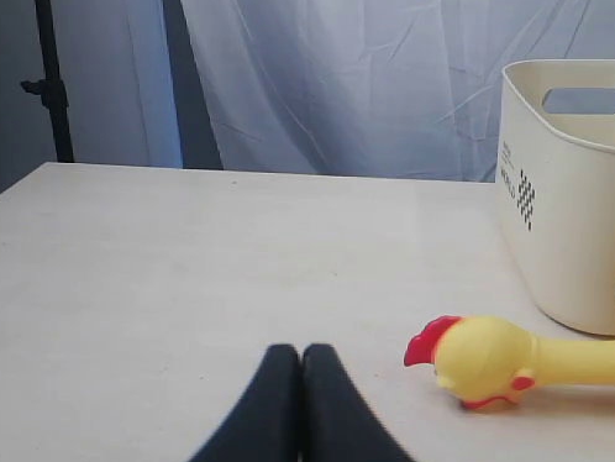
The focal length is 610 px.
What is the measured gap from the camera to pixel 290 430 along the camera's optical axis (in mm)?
89

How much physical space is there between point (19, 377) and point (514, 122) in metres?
0.41

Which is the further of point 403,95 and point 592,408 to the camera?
point 403,95

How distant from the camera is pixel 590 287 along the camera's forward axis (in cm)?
42.1

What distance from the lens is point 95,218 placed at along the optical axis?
61.7 centimetres

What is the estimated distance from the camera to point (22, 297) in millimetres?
494

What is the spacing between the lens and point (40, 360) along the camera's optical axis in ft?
1.40

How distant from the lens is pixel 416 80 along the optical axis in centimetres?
80.9

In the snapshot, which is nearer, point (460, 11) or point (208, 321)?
point (208, 321)

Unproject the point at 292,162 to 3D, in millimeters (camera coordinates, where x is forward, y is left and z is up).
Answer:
(980, 25, 111)

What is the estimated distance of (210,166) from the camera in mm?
1063

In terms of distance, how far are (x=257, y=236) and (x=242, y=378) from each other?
0.20 metres

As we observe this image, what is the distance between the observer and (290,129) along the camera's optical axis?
3.096 feet

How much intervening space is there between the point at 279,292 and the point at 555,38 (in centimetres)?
50.2

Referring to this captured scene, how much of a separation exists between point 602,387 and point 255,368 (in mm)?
225

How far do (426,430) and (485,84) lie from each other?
0.55 meters

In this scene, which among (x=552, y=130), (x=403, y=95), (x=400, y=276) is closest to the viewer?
(x=552, y=130)

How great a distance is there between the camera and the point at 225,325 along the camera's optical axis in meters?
0.46

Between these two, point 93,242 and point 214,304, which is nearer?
point 214,304

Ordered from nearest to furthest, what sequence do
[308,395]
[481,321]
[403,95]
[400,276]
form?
[308,395] → [481,321] → [400,276] → [403,95]

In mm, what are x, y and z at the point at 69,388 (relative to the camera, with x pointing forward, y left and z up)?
(401, 156, -103)

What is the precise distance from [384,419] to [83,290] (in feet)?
0.89

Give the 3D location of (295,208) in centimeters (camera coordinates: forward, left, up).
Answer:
(63.3, 1.2, 2.4)
